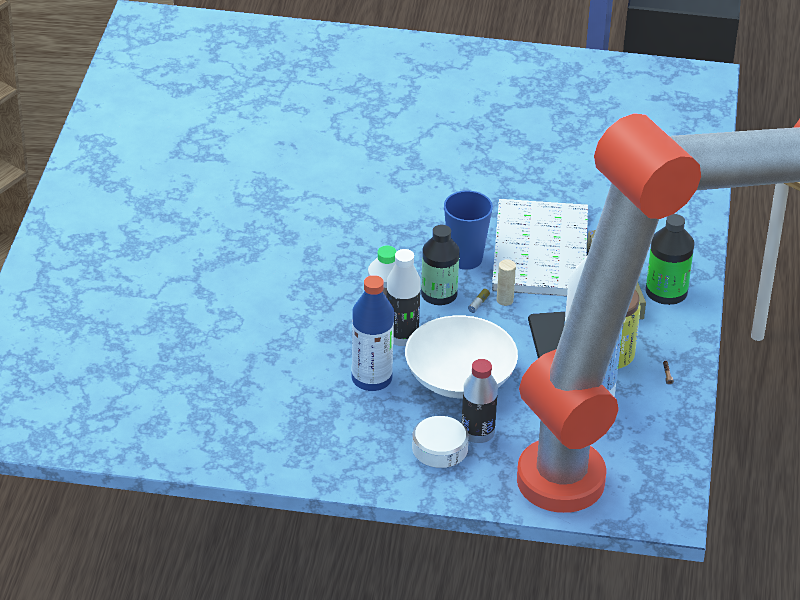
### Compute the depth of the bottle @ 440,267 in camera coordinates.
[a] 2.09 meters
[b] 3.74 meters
[b] 3.74 meters

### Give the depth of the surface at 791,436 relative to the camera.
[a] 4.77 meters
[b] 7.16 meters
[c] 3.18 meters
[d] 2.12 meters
[a] 4.77 meters

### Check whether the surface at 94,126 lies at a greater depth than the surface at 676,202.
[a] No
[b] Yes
[b] Yes

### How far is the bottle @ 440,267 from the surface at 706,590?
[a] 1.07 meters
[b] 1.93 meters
[a] 1.07 meters

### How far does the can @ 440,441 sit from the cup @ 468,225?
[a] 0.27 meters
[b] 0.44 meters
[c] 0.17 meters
[b] 0.44 meters

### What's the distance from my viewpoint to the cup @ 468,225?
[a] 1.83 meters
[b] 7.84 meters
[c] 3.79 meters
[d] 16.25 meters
[c] 3.79 meters

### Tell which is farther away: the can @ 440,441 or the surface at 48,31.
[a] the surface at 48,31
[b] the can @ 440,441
[a] the surface at 48,31

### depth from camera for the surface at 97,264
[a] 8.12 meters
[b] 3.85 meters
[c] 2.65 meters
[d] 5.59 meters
[b] 3.85 meters

